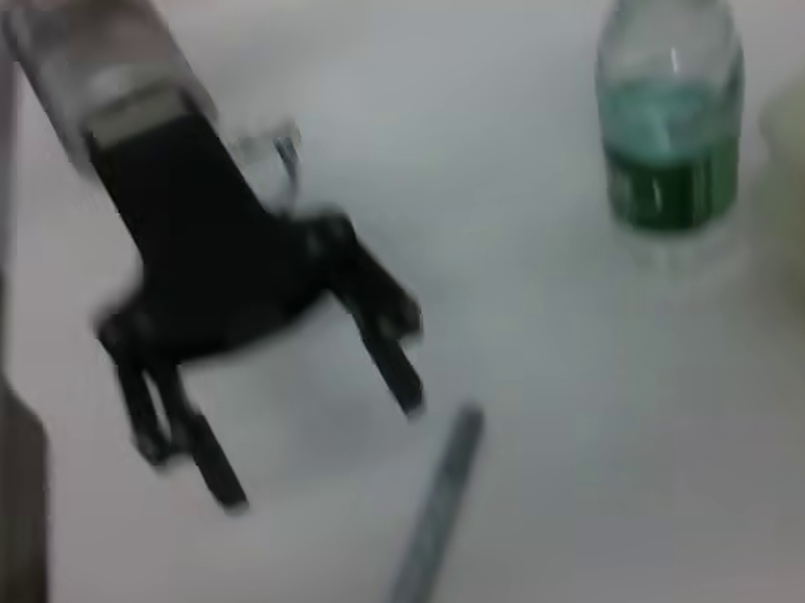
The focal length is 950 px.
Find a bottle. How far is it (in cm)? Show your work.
Position in the image: (670, 74)
Edges: (597, 71), (742, 71)
Size in pixels = 742 - 597 = 145 px
True size ≈ 5.6 cm
Depth = focal length * true size / size in pixels = 950 * 5.6 / 145 = 36.7 cm
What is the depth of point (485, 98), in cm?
55.9
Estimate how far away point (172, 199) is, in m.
0.32
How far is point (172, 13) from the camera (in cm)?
67.5
